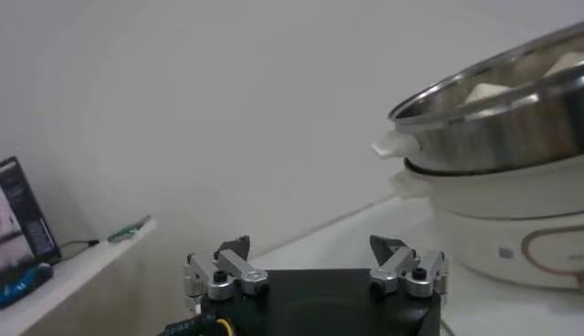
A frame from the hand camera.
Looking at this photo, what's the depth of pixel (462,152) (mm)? Around 305mm.
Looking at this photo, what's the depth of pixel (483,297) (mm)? Around 339mm.
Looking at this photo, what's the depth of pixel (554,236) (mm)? Around 280mm.
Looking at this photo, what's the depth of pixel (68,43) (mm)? Around 674mm.
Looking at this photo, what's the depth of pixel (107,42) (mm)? Around 669mm.
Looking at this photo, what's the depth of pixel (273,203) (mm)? Around 734mm.
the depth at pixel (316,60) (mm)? The depth is 655mm.
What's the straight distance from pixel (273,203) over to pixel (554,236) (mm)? roughly 543mm
